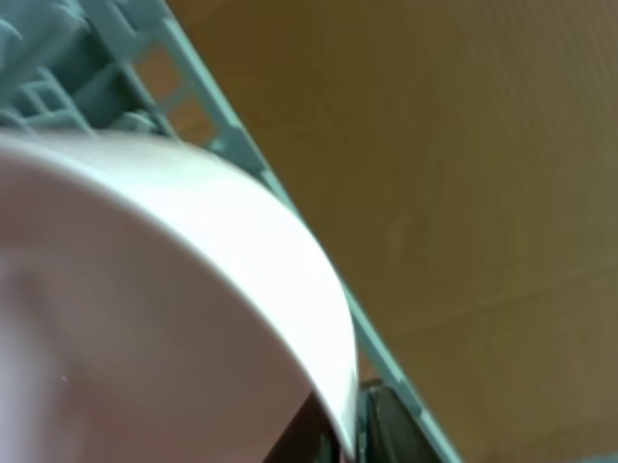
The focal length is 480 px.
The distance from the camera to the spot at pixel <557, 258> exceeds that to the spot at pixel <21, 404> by 10.1 inches.
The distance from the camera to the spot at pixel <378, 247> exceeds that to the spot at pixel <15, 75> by 8.7 inches.
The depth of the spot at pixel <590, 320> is 16.2 inches.
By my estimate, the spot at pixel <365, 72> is 15.1 inches from the camera.
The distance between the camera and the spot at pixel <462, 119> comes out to 14.6 inches.
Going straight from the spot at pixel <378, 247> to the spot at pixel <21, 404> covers 13.7 inches.
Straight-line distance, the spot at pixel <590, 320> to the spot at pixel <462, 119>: 8.6 inches.
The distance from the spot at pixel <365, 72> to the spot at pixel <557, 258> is 8.9 inches.
